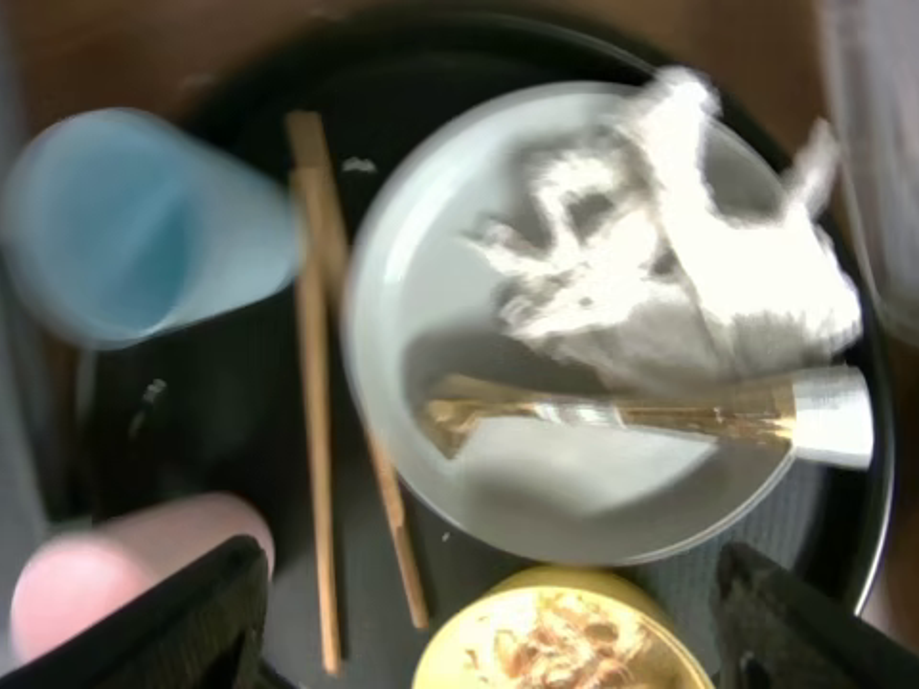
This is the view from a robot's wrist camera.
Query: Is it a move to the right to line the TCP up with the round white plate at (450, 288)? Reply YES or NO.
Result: NO.
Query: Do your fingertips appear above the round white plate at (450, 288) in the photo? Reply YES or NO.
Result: NO.
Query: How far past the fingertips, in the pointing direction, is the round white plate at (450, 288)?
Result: 0.186 metres more.
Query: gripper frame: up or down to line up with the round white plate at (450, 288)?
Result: It's down.
